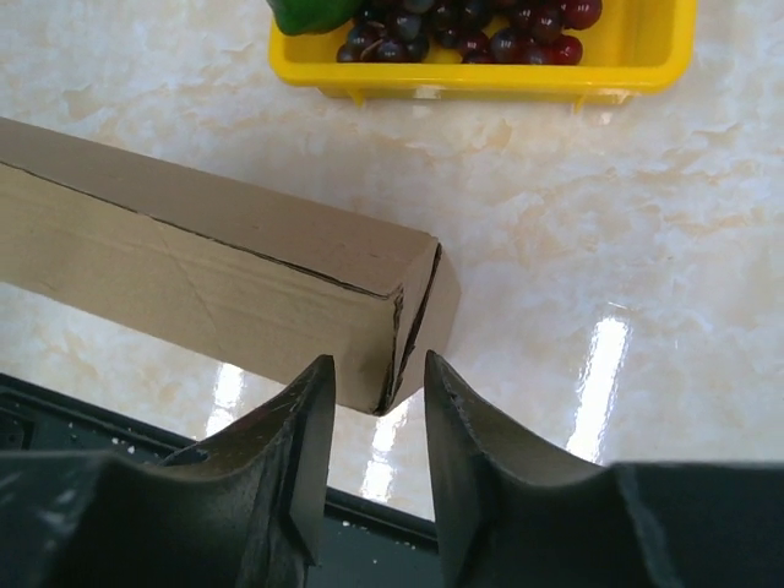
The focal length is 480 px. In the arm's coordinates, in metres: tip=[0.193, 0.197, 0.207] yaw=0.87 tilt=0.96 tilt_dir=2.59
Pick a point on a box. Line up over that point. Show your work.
Box: pixel (262, 281)
Going straight down, the gripper lands at: (385, 361)
Offset right in the image: about -0.041 m
Offset up in the image: about 0.027 m
Image right, in the arm's axes = (cos(yaw), sin(yaw)) = (cos(0.87), sin(0.87)) = (0.645, 0.764)
Image up, in the arm's axes = (-sin(yaw), cos(yaw)) = (-0.764, 0.645)
Move = offset right * image right + offset up * image up = -0.041 * (0.645, 0.764) + 0.027 * (-0.764, 0.645) = (-0.047, -0.014) m
Goal = tip + move = (0.193, 0.197) + (-0.047, -0.014) = (0.146, 0.183) m
Distance to move = sqrt((-0.047)^2 + (-0.014)^2) = 0.049 m
Lined up before moving (within 0.02 m)? 0.049 >= 0.02, so no
